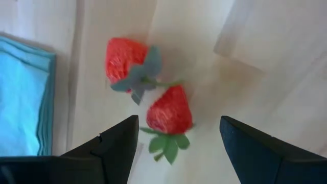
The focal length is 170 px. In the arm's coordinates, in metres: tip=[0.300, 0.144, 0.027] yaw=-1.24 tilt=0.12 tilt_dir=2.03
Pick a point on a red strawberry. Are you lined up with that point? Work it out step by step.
Red strawberry: at (169, 113)
Spot straight below the gripper: (180, 121)
Offset right in the picture ≈ -0.008 m
Offset up in the picture ≈ 0.005 m
Picture right, in the arm's axes = (cos(yaw), sin(yaw)) = (cos(-1.24), sin(-1.24)) = (0.325, -0.946)
Picture up, in the arm's axes = (-sin(yaw), cos(yaw)) = (0.946, 0.325)
Move = offset right · picture right + offset up · picture up = -0.008 · (0.325, -0.946) + 0.005 · (0.946, 0.325) = (0.002, 0.009) m
Target = tip + move = (0.300, 0.144) + (0.002, 0.009) = (0.302, 0.153) m
Distance to move = √(0.002² + 0.009²) = 0.009 m
Lined up (within 0.02 m)? 0.009 < 0.02, so yes
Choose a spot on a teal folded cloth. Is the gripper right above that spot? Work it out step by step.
Teal folded cloth: at (25, 97)
Spot straight below the gripper: (180, 121)
Offset right in the picture ≈ -0.123 m
Offset up in the picture ≈ 0.007 m
Picture right, in the arm's axes = (cos(yaw), sin(yaw)) = (cos(-1.24), sin(-1.24)) = (0.325, -0.946)
Picture up, in the arm's axes = (-sin(yaw), cos(yaw)) = (0.946, 0.325)
Move = offset right · picture right + offset up · picture up = -0.123 · (0.325, -0.946) + 0.007 · (0.946, 0.325) = (-0.033, 0.119) m
Target = tip + move = (0.300, 0.144) + (-0.033, 0.119) = (0.267, 0.263) m
Distance to move = √((-0.033)² + 0.119²) = 0.123 m
Lined up (within 0.02 m)? 0.123 ≥ 0.02, so no
